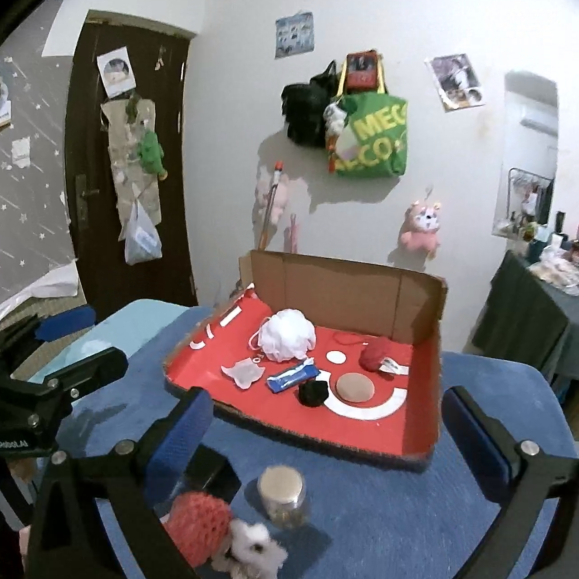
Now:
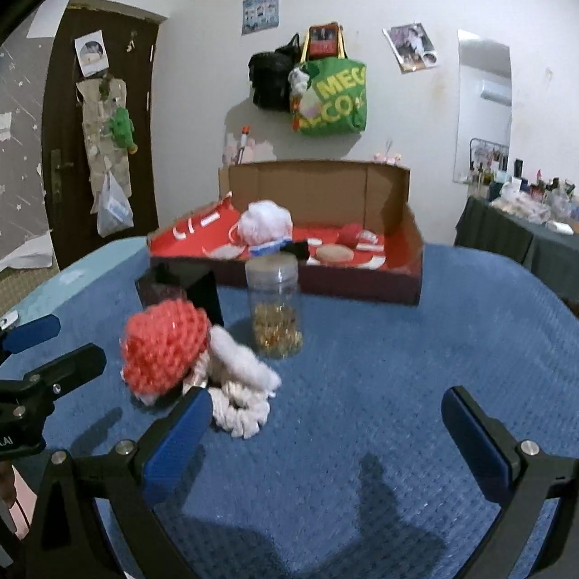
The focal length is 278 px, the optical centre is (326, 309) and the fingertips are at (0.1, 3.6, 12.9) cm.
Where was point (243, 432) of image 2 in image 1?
out of view
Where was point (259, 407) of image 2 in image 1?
out of view
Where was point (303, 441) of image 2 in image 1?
out of view
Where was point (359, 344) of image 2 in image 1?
[358, 521]
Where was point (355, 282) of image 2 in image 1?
[365, 457]
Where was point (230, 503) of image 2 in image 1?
out of view
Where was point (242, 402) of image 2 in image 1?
[254, 577]
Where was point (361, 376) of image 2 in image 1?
[353, 558]
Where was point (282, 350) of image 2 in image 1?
[290, 527]
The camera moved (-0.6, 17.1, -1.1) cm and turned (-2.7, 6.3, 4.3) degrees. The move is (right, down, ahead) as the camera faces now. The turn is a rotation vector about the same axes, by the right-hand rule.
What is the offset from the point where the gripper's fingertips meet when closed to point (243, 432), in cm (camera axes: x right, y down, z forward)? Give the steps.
In image 1: out of view, so can't triangulate
Depth ≈ 15.5 cm
Right of the camera ≈ -5.1 cm
Down from the camera ≈ 7.6 cm
From the fingertips = (right, down, depth) − fingertips = (-5.1, 7.6, 15.5) − (0.1, 3.6, 12.9) = (-5.2, 4.0, 2.6) cm
Between the fingers? no
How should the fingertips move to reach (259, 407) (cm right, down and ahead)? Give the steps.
In image 1: out of view, so can't triangulate
Depth ≈ 16.5 cm
Right of the camera ≈ -4.2 cm
Down from the camera ≈ 6.2 cm
From the fingertips = (right, down, depth) − fingertips = (-4.2, 6.2, 16.5) − (0.1, 3.6, 12.9) = (-4.3, 2.6, 3.6) cm
Between the fingers? no
